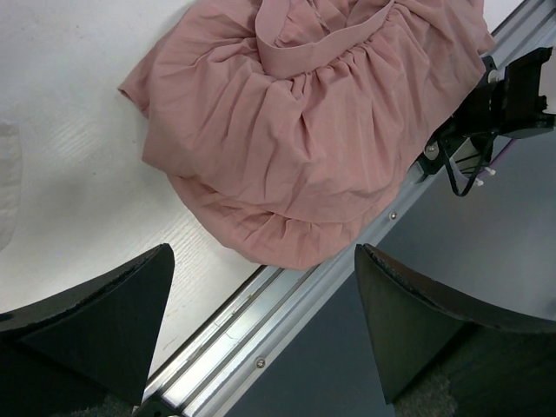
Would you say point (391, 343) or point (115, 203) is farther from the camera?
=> Point (115, 203)
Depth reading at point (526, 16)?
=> Approx. 53.0 cm
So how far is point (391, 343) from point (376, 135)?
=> Approx. 26.6 cm
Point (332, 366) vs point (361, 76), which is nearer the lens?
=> Point (361, 76)
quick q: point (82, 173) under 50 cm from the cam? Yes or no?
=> Yes
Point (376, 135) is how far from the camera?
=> Approx. 33.6 cm
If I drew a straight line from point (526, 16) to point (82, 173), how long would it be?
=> Approx. 66.5 cm
